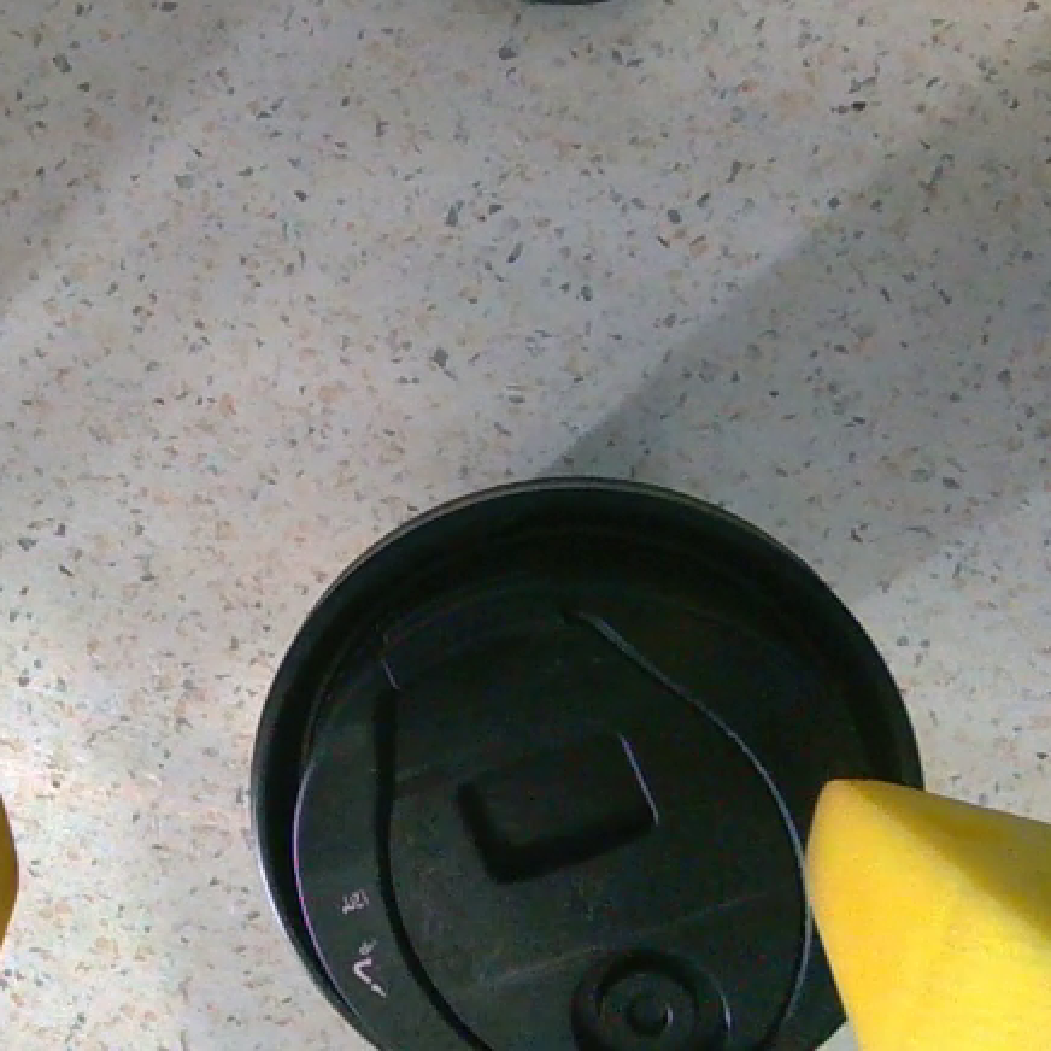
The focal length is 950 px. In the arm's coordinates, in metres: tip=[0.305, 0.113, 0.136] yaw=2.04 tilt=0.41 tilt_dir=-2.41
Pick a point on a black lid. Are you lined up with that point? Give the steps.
Black lid: at (560, 724)
Spot straight below the gripper: (426, 758)
Offset right in the picture ≈ 0.017 m
Offset up in the picture ≈ 0.004 m
Picture right, in the arm's axes = (cos(yaw), sin(yaw)) = (cos(2.04), sin(2.04)) = (-0.452, 0.892)
Picture up, in the arm's axes = (-sin(yaw), cos(yaw)) = (-0.892, -0.452)
Move = offset right · picture right + offset up · picture up = 0.017 · (-0.452, 0.892) + 0.004 · (-0.892, -0.452) = (-0.011, 0.013) m
Goal = tip + move = (0.305, 0.113) + (-0.011, 0.013) = (0.294, 0.126) m
Length of the move = √((-0.011)² + 0.013²) = 0.017 m
Lined up (within 0.02 m)? 0.017 < 0.02, so yes
